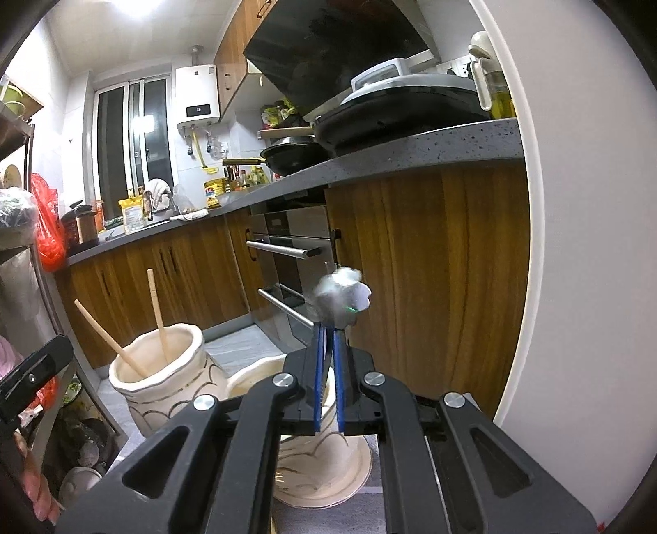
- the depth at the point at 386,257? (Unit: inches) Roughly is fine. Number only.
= 17
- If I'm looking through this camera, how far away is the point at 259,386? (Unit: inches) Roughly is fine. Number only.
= 3
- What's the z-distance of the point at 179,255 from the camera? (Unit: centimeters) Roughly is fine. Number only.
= 128
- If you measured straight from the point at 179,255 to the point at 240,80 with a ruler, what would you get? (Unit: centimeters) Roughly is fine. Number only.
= 111
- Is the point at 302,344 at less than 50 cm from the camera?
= No.
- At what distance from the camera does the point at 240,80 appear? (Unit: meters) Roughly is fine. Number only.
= 1.14
